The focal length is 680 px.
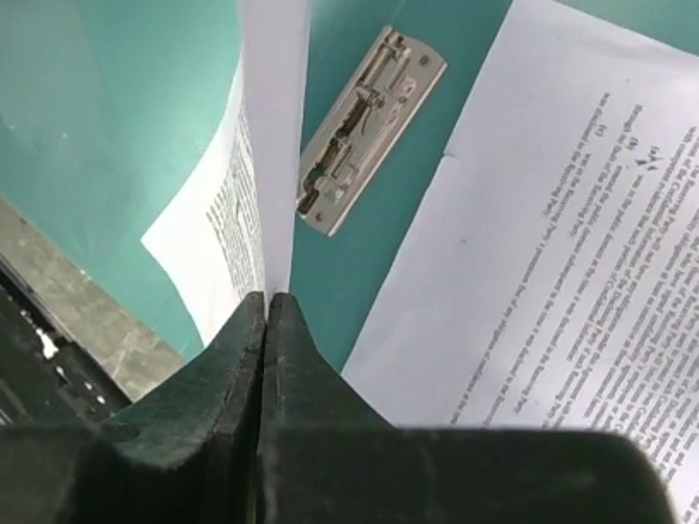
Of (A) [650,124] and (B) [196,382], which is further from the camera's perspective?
(A) [650,124]

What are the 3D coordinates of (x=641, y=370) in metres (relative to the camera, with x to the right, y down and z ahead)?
(0.121, 0.045, 0.292)

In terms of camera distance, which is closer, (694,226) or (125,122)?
(694,226)

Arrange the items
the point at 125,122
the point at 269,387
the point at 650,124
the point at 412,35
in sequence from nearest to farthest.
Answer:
the point at 269,387 < the point at 650,124 < the point at 412,35 < the point at 125,122

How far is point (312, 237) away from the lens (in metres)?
0.331

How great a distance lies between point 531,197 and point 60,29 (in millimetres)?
271

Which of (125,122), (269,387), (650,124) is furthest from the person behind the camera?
(125,122)

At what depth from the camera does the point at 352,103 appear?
1.037 ft

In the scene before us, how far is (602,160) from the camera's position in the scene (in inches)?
11.32

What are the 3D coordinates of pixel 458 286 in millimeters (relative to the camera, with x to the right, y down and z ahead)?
(48, 11, 310)

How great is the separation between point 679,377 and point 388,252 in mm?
132

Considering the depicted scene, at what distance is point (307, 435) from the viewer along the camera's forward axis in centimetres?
3.4

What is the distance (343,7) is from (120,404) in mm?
246

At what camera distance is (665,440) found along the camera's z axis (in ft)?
0.966

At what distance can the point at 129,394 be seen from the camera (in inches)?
14.71

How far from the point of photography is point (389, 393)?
0.326 metres

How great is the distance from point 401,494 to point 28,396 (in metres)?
0.415

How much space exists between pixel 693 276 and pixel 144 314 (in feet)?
0.870

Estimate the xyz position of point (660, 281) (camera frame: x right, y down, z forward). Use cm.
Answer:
(12.7, 0.8, 28.7)

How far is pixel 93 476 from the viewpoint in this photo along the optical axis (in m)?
0.035

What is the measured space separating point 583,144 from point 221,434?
0.252 meters

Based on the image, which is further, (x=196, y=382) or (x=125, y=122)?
(x=125, y=122)

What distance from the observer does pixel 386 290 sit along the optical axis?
1.053ft
